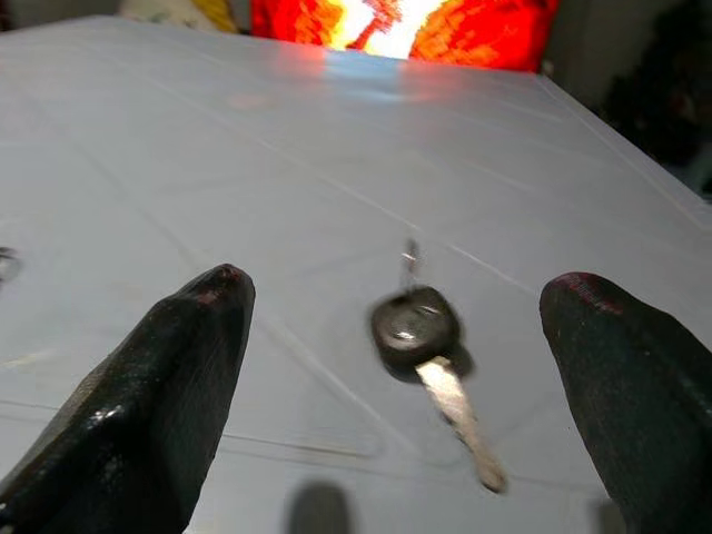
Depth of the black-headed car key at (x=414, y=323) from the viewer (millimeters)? The camera is 179 millimeters from the black-headed car key at (x=414, y=323).
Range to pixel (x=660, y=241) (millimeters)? Around 287 millimeters.
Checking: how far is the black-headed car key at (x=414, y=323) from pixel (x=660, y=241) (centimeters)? It comes to 20.6 centimeters.
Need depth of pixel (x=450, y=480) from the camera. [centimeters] 13.7 centimeters or so.
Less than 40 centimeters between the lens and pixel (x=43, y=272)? yes
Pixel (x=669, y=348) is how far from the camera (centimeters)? The depth is 6.7 centimeters.
